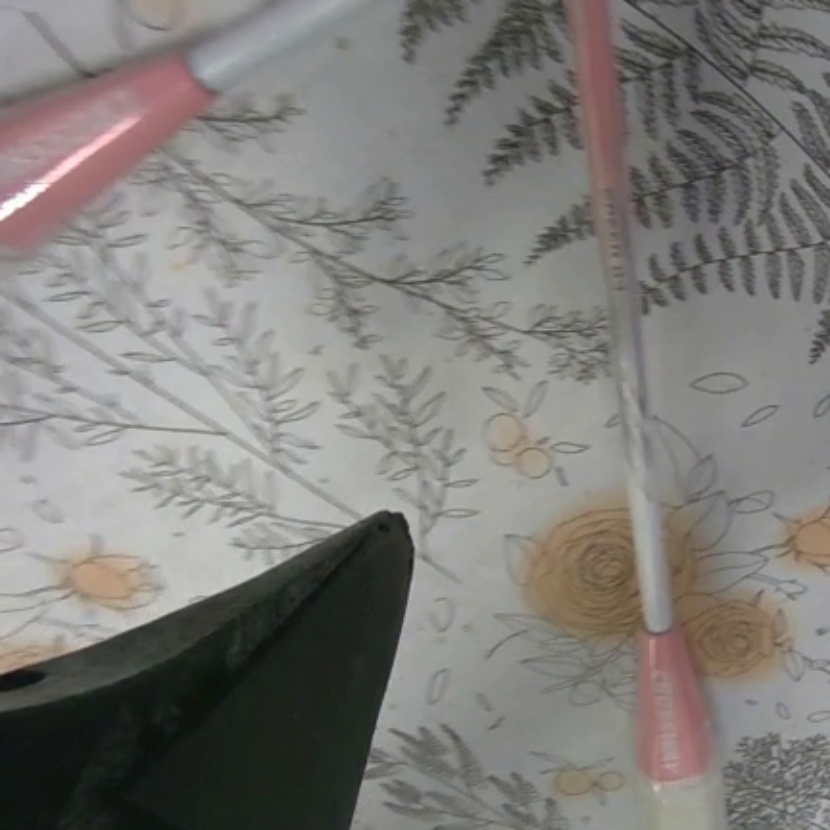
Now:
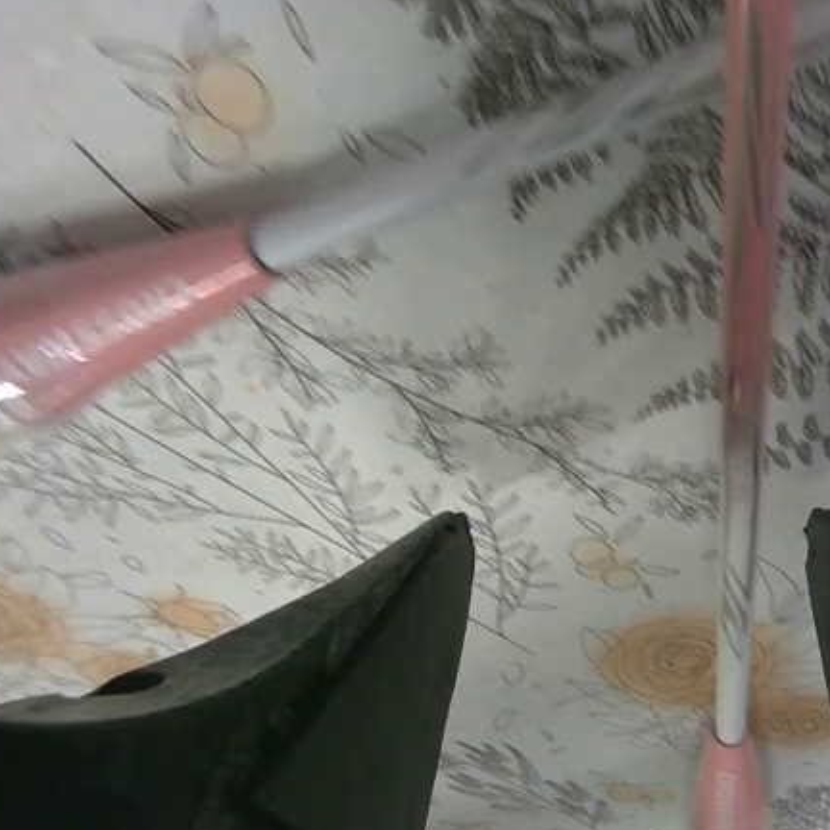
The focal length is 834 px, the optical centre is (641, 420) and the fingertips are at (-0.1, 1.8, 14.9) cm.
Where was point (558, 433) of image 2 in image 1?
[460, 288]
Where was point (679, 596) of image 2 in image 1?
[591, 479]
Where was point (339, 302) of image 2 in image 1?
[257, 161]
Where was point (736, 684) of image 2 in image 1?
[658, 560]
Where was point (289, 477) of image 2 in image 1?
[210, 373]
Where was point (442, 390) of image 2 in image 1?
[354, 250]
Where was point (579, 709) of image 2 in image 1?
[512, 657]
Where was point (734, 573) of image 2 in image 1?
[636, 440]
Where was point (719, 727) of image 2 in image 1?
[650, 616]
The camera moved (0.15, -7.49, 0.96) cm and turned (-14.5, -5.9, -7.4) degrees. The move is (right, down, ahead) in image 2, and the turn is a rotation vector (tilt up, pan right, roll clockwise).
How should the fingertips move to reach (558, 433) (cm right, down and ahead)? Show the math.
Match in image 1: (460, 288)
Lens distortion: small
With the camera's turn undone = (460, 288) rotated by (14.5, 5.9, 7.4) degrees = (572, 43)
Shift in y = 43 - 433 = -390 px
Pixels from centre = 43 - 420 = -377 px
Depth = (focal length * move down - pixels from centre * move ahead) / shift = (834 * (-7.49) - (-377) * 0.96) / (-390) = (-6246.66 - (-361.92)) / (-390) = -5884.74 / (-390) = 15.1 cm
Right of the camera = (x - centre x) * depth / focal length = (558 - 641) * 15.1 / 834 = -1.5 cm
Down from the camera = (y - centre y) * depth / focal length = (433 - 420) * 15.1 / 834 = 0.2 cm
From the fingertips = (right, down, depth) - fingertips = (-1.5, 0.2, 15.1) - (-0.1, 1.8, 14.9) = (-1.4, -1.6, 0.2) cm
Between the fingers? maybe
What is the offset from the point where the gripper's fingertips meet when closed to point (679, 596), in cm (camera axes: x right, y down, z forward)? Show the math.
Match in image 1: (591, 479)
Lens distortion: small
With the camera's turn undone = (591, 479) rotated by (14.5, 5.9, 7.4) degrees = (684, 265)
Shift in y = 265 - 596 = -331 px
Pixels from centre = 265 - 420 = -155 px
Depth = (focal length * move down - pixels from centre * move ahead) / shift = (834 * (-7.49) - (-155) * 0.96) / (-331) = (-6246.66 - (-148.8)) / (-331) = -6097.86 / (-331) = 18.4 cm
Right of the camera = (x - centre x) * depth / focal length = (679 - 641) * 18.4 / 834 = 0.8 cm
Down from the camera = (y - centre y) * depth / focal length = (596 - 420) * 18.4 / 834 = 3.9 cm
From the fingertips = (right, down, depth) - fingertips = (0.8, 3.9, 18.4) - (-0.1, 1.8, 14.9) = (0.9, 2.1, 3.5) cm
Between the fingers? no
